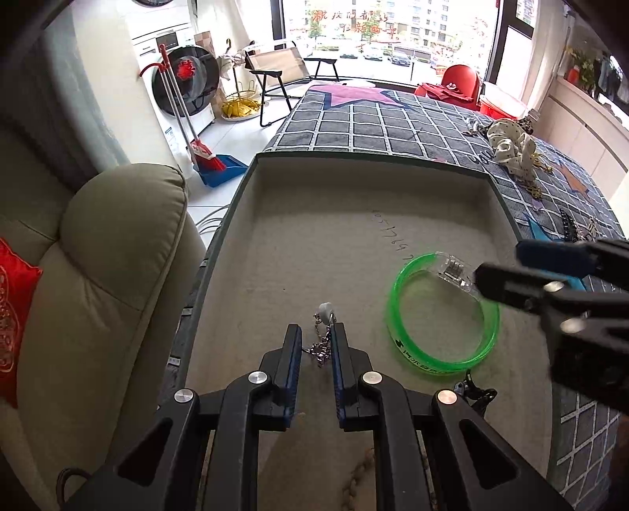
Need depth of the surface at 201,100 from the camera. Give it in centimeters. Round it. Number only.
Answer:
120
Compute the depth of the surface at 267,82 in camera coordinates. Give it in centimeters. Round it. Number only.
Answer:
105
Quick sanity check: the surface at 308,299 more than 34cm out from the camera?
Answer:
No.
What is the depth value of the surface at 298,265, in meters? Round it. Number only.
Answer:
0.16
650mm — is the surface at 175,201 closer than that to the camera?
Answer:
Yes.
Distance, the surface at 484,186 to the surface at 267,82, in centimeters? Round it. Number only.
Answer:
138
